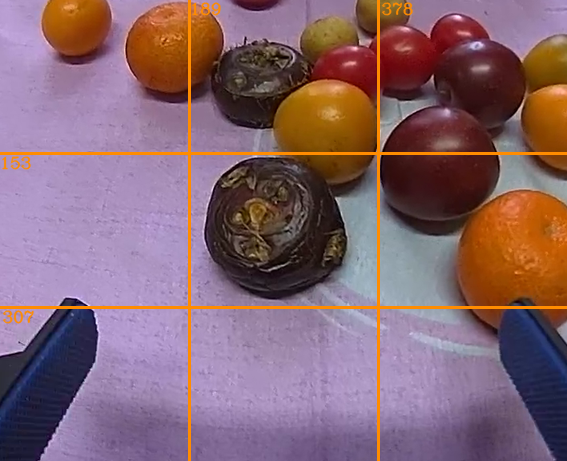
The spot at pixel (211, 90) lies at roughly 0.201 meters from the camera.
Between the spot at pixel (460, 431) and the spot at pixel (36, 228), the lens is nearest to the spot at pixel (460, 431).
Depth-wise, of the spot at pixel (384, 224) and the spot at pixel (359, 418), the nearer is the spot at pixel (359, 418).
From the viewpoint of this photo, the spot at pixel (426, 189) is 0.152 meters away.
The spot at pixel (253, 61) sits 0.196 meters from the camera.
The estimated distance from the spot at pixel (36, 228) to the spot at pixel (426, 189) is 0.142 meters.
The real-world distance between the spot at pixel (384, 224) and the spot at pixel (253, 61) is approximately 0.087 meters.
